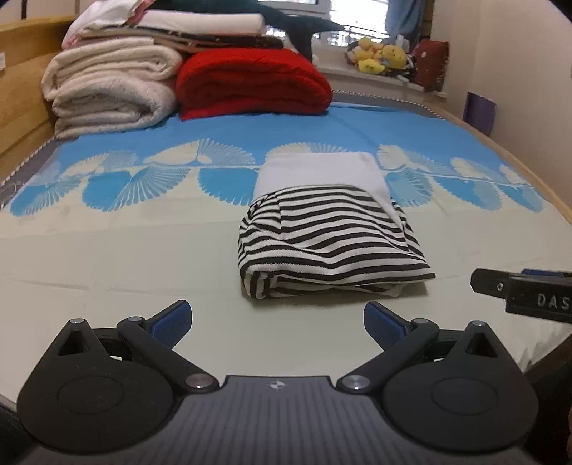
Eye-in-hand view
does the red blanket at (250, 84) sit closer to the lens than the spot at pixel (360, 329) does nope
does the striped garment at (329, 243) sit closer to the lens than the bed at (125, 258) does yep
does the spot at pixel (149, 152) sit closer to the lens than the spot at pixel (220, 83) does yep
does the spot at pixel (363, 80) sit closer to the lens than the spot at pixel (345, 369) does nope
